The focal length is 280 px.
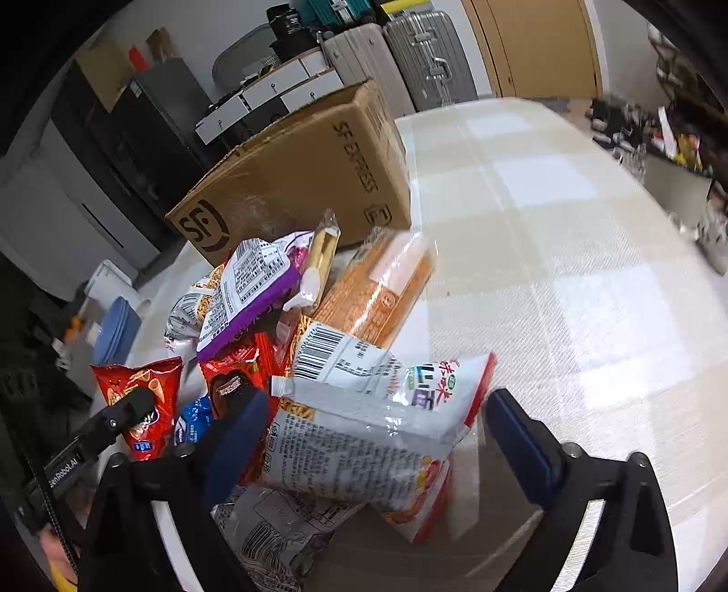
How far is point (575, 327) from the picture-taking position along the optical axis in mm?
112

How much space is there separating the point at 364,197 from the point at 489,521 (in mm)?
184

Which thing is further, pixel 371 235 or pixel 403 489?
pixel 371 235

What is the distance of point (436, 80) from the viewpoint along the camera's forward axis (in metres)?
1.003

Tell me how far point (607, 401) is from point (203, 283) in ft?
0.901

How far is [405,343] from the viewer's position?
0.480 feet

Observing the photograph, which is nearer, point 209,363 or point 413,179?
point 209,363

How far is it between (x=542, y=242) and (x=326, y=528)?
187 millimetres

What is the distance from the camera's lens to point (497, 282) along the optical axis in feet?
0.475

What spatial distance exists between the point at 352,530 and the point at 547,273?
165 mm

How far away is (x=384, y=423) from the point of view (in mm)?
84

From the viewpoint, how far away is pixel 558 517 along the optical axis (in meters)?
0.039

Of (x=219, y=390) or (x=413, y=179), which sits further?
(x=413, y=179)

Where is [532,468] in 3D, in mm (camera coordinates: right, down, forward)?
(46, 45, 64)

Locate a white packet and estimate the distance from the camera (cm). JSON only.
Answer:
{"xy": [364, 424], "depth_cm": 8.4}

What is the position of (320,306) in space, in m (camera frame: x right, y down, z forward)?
(-0.028, -0.004, 0.141)

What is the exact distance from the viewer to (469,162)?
22.4 cm

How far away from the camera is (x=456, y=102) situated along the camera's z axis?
1.094 m
